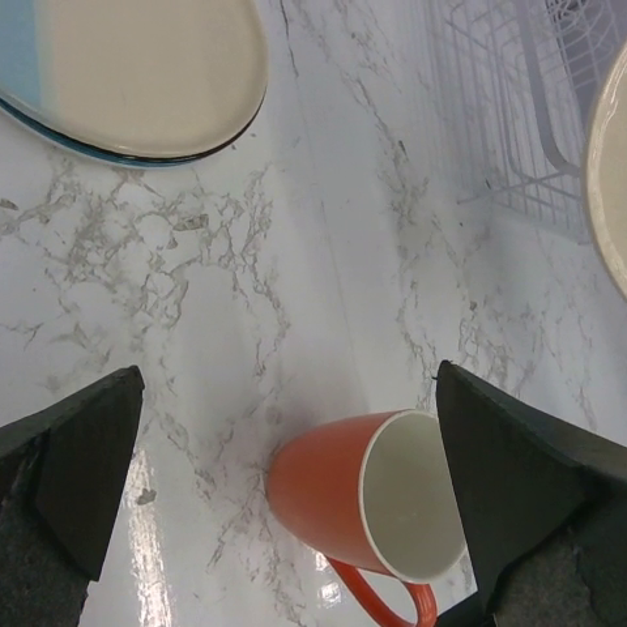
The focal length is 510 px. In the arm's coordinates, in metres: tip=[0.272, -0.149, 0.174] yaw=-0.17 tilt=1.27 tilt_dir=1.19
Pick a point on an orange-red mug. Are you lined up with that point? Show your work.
Orange-red mug: at (361, 489)
Where the gripper would land if it went straight down: (123, 430)
Offset right in the picture ≈ 0.081 m
Offset up in the picture ≈ -0.031 m
Picture right, in the arm's axes = (cos(yaw), sin(yaw)) = (cos(-0.17), sin(-0.17)) = (0.986, -0.169)
Picture up, in the arm's axes = (-sin(yaw), cos(yaw)) = (0.169, 0.986)
Move = offset right * picture right + offset up * picture up = 0.081 * (0.986, -0.169) + (-0.031) * (0.169, 0.986) = (0.075, -0.044) m
New position = tip + move = (0.272, -0.149) + (0.075, -0.044) = (0.347, -0.193) m
Length of the move = sqrt(0.075^2 + (-0.044)^2) = 0.087 m
Lined up (within 0.02 m)? 0.087 >= 0.02, so no
